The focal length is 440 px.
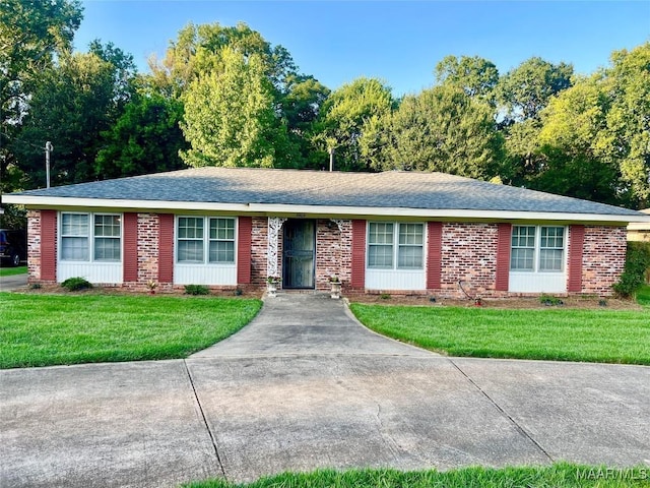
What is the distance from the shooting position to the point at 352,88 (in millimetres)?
34125

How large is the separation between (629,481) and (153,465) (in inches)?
137

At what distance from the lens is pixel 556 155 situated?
96.3 feet

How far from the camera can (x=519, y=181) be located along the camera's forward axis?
33844mm

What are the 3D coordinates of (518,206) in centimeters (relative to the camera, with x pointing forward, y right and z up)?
(1219, 538, 103)

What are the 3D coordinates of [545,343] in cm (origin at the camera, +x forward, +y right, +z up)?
(716, 361, -162)

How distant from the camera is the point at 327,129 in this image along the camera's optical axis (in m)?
32.7

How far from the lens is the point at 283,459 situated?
11.1 ft

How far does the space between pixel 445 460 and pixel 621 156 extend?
31.2 metres

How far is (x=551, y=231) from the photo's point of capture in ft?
41.2

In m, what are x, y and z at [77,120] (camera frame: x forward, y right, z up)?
(27.03, -15.26, 7.62)

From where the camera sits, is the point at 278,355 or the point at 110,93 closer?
the point at 278,355

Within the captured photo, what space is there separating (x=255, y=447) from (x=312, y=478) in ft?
2.19

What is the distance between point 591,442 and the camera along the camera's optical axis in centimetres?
382

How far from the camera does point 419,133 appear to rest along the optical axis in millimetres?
30250

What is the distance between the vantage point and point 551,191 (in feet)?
95.1

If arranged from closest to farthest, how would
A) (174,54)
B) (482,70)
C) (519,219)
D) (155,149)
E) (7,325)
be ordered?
1. (7,325)
2. (519,219)
3. (155,149)
4. (174,54)
5. (482,70)

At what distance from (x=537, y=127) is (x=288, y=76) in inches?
833

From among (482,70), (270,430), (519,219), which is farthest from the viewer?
(482,70)

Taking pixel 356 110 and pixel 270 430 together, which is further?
pixel 356 110

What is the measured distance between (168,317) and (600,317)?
9302 mm

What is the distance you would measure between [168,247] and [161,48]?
2900 cm

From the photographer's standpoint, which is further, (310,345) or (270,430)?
(310,345)
